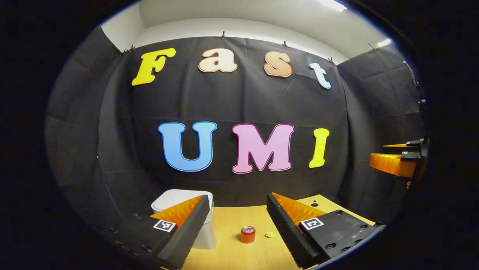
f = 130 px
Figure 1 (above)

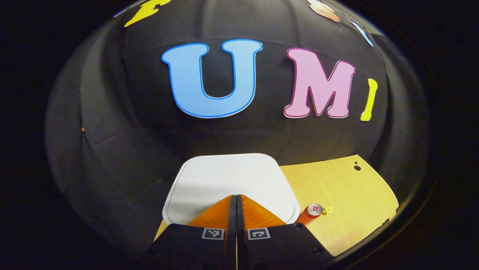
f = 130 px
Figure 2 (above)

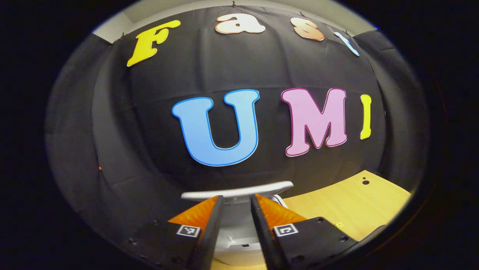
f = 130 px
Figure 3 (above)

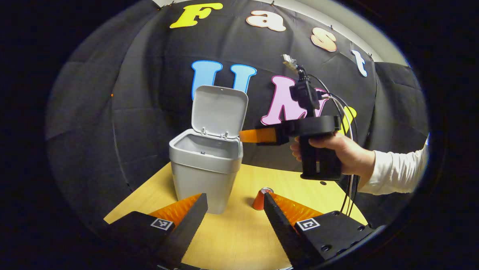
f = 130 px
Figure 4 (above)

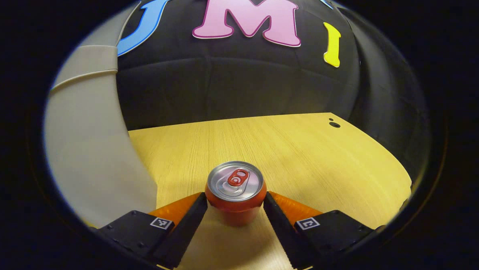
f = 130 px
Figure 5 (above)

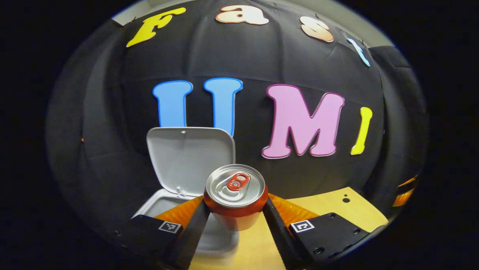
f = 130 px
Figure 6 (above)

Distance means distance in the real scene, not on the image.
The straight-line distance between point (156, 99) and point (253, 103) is 36.7 centimetres.
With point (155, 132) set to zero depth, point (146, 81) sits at 16.4 centimetres.
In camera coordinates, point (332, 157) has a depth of 50.0 centimetres.
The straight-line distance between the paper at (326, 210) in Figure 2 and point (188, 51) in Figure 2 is 83.6 centimetres.
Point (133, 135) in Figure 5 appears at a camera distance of 37.8 centimetres.
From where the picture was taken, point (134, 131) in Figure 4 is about 60.0 centimetres away.
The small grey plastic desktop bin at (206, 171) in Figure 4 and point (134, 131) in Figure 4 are 63.0 centimetres apart.
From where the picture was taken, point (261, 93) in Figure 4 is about 62.0 centimetres away.
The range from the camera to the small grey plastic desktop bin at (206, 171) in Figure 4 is 34.0 centimetres.
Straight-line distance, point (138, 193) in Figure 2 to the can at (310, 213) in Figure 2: 82.9 centimetres.
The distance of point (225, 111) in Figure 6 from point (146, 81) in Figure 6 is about 36.9 centimetres.
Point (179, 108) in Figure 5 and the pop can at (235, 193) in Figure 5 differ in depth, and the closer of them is the pop can at (235, 193) in Figure 5.
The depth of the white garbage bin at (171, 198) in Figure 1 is 40.1 centimetres.
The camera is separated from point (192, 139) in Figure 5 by 37.8 centimetres.
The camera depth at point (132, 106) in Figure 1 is 61.7 centimetres.
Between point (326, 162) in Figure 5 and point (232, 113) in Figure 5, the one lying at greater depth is point (232, 113) in Figure 5.
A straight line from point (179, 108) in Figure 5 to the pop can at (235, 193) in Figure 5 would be 39.3 centimetres long.
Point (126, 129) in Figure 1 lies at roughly 60.4 centimetres from the camera.
